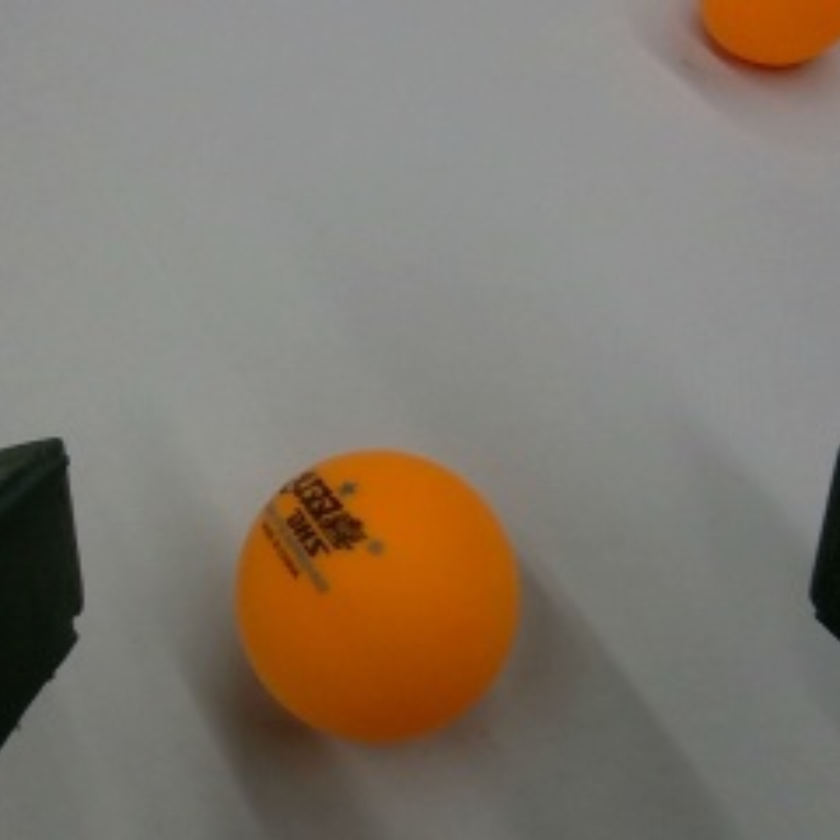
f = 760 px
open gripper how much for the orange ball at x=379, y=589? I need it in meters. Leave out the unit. 0.036
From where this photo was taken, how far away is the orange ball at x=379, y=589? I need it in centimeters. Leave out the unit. 8.9
